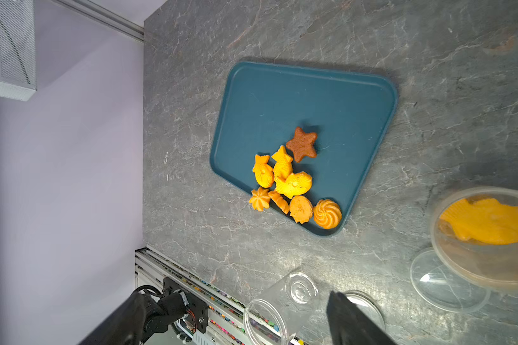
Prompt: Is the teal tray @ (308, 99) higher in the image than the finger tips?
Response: Yes.

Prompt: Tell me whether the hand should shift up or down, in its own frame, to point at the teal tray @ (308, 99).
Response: Up.

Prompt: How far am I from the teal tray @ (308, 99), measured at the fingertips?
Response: Roughly 32.5 centimeters.

